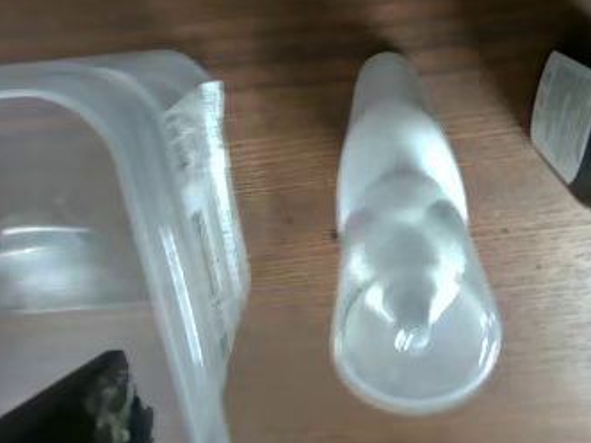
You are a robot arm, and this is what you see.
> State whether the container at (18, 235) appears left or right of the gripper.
Left.
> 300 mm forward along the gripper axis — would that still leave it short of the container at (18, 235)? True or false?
False.
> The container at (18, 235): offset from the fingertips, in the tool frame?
Left 154 mm, down 62 mm, forward 150 mm.
